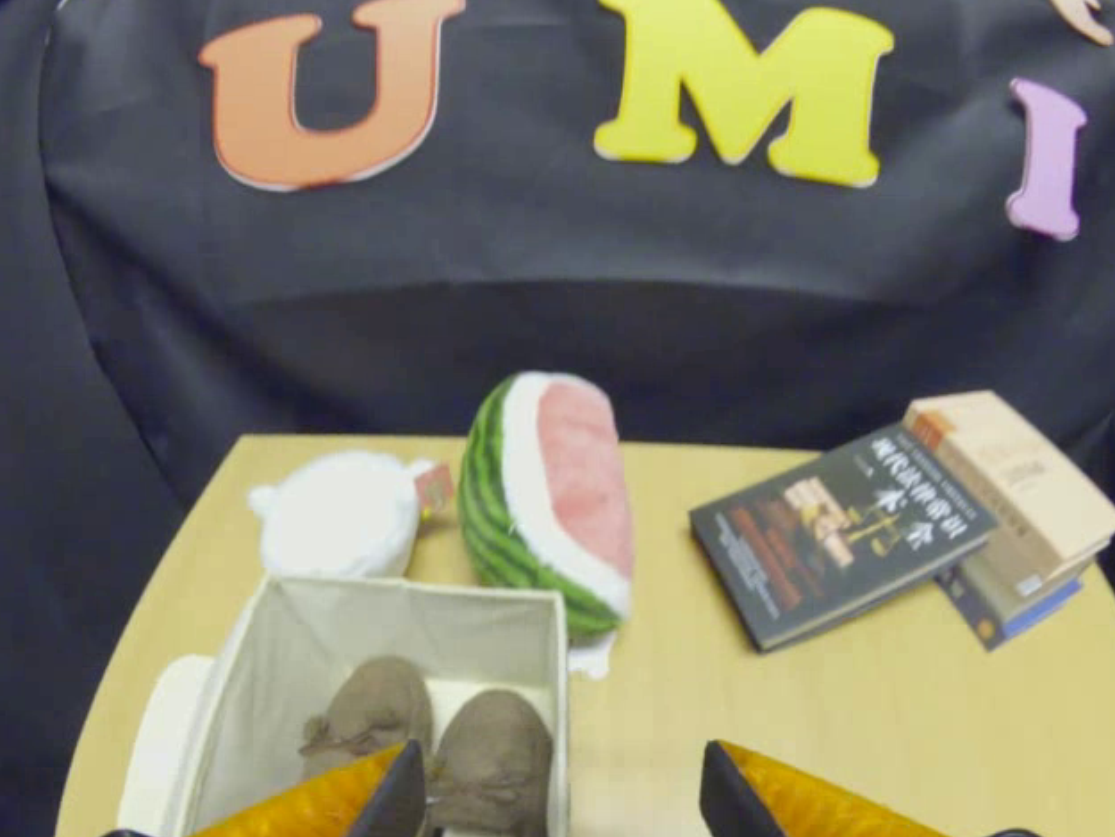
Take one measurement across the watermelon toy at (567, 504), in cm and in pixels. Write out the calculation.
Actual size ≈ 13.7 cm
Opposite edges: (460, 513), (627, 500)
Size in the image = √((627 − 460)² + (513 − 500)²) = 168 px
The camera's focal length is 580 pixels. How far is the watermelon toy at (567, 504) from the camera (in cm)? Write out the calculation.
Depth = focal length × actual size ÷ size in the image = 580 × 13.7 ÷ 168 = 47.3 cm
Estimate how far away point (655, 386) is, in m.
0.748
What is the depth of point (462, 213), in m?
0.575
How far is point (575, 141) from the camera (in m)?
0.521
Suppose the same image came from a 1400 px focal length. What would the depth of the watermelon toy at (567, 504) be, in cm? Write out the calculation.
Depth = focal length × actual size ÷ size in the image = 1400 × 13.7 ÷ 168 = 114.2 cm
